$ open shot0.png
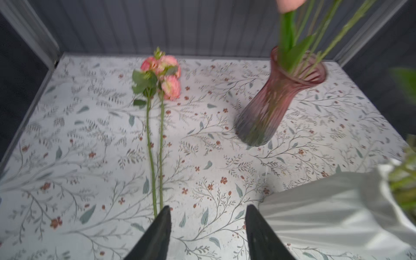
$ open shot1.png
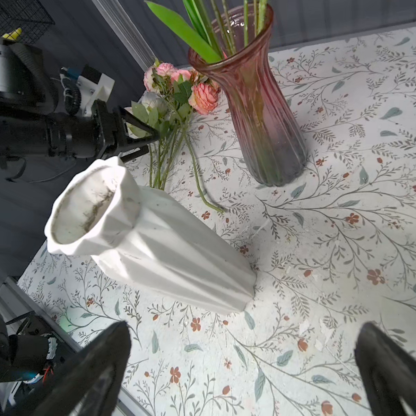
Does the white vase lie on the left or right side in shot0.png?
right

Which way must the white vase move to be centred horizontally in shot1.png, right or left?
right

